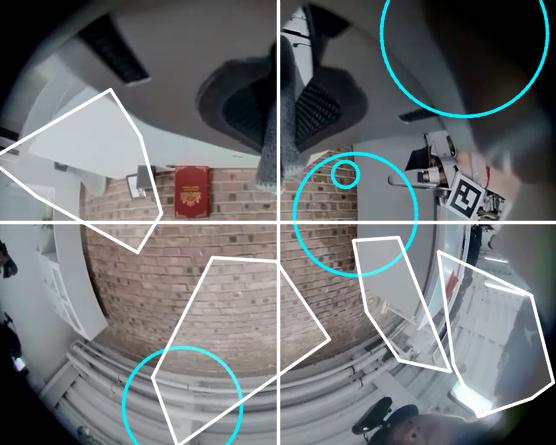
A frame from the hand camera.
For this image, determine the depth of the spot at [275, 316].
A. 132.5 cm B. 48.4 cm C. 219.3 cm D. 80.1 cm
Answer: D
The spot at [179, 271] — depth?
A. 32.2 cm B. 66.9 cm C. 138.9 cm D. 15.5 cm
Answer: B
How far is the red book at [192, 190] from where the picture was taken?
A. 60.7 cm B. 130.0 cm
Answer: A
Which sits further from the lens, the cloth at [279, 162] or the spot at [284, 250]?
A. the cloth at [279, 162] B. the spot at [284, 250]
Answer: B
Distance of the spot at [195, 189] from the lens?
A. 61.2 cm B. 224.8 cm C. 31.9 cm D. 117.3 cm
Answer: A
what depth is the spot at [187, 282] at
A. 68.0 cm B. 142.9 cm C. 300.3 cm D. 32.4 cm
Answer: A
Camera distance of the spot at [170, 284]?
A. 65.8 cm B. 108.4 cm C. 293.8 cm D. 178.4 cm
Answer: A
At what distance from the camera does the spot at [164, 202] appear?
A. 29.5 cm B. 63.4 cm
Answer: B
